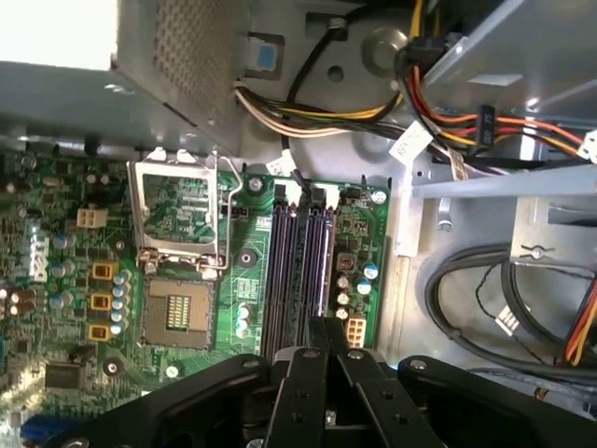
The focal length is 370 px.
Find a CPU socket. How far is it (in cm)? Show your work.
Position in the image: (182, 303)
Edges: (144, 310), (212, 316)
Apparent span = √((212 - 144)² + (316 - 310)²) = 68 px
Real span ≈ 4.1 cm
Distance = focal length × real span / apparent span = 370 × 4.1 / 68 = 22.3 cm
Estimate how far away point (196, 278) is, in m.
0.217
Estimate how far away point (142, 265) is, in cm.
21.6
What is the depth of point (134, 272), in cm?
21.8
